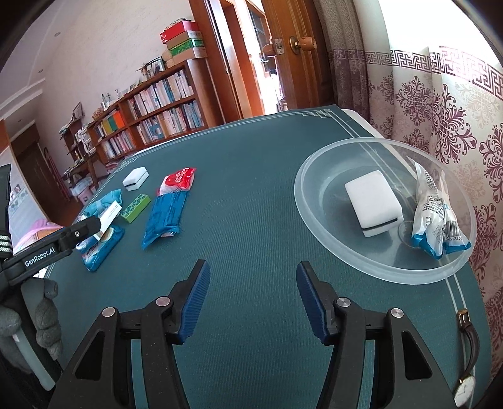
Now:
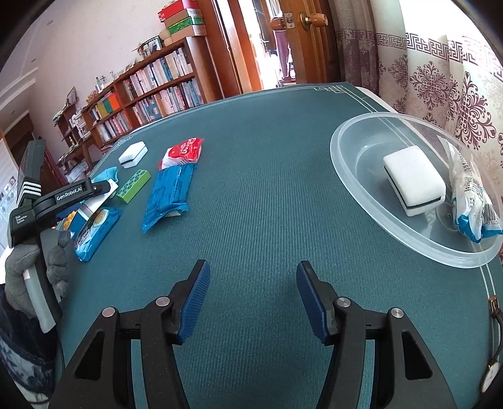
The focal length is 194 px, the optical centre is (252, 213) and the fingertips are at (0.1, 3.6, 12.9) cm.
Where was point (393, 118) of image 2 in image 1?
[366, 142]
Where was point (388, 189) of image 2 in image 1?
[352, 212]
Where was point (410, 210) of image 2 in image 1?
[366, 231]
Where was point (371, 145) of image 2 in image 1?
[342, 171]
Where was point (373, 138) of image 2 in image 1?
[345, 163]
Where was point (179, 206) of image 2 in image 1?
[171, 229]
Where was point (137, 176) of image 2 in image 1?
[138, 199]
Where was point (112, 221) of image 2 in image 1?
[117, 238]
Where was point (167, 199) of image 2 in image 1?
[162, 222]
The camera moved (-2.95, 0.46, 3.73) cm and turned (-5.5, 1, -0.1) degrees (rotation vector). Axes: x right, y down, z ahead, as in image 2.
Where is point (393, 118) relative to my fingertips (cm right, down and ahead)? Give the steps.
In image 1: (366, 142)
Lens distortion: too large to triangulate
Depth by eye: about 19.1 cm
Right of the camera: about 19.6 cm
Down from the camera: about -13.1 cm
From the fingertips = (right, down, depth) - fingertips = (19.6, -13.1, 19.1) - (0.1, 3.6, 12.9) = (19.5, -16.7, 6.2) cm
Would closing now pinch that exact spot? no
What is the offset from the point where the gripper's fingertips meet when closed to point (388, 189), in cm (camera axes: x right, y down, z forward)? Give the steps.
In image 1: (352, 212)
Lens distortion: too large to triangulate
Depth by eye: about 15.8 cm
Right of the camera: about 13.6 cm
Down from the camera: about -2.4 cm
From the fingertips = (right, down, depth) - fingertips = (13.6, -2.4, 15.8) - (0.1, 3.6, 12.9) = (13.5, -6.0, 2.9) cm
Would closing now pinch that exact spot? no
